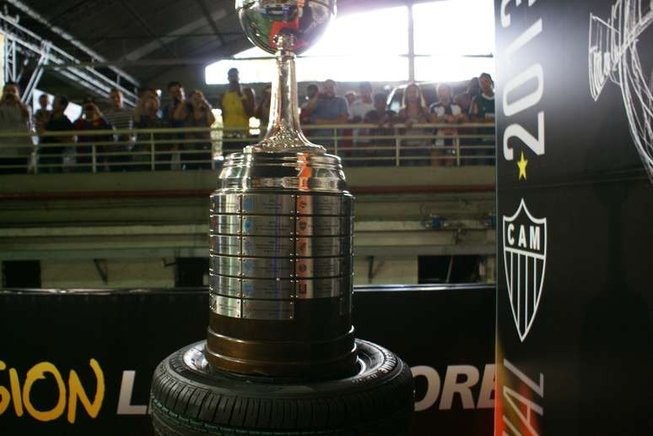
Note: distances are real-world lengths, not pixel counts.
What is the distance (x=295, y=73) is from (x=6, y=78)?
35.5ft

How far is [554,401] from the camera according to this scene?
1.34 metres

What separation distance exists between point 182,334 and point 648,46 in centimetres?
202

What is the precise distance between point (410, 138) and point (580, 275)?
5091mm

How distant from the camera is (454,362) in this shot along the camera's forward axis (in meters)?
2.35

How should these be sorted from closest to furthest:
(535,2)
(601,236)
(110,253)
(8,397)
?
(601,236) < (535,2) < (8,397) < (110,253)

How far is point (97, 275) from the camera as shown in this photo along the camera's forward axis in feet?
19.9

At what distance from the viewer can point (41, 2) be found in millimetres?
9570

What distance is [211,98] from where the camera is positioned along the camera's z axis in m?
15.9

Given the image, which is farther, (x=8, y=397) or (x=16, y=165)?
(x=16, y=165)

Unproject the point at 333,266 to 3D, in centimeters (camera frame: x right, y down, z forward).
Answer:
(2, 10, 111)

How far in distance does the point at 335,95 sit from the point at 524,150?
504cm

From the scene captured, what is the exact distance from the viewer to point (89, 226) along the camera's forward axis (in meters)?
6.11

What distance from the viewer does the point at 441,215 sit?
20.3ft

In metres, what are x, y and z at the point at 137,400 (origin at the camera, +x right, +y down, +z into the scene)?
(-0.84, 0.81, 2.28)

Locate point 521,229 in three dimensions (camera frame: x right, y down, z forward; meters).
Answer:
(0.58, 0.03, 1.52)

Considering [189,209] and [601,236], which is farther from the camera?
[189,209]

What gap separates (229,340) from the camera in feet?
3.60

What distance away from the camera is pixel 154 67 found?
16031mm

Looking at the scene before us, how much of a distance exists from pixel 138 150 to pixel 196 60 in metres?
6.50

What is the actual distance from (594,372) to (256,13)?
109 centimetres

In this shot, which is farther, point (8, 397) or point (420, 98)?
point (420, 98)

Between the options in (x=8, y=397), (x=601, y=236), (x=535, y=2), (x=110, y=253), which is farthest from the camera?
(x=110, y=253)
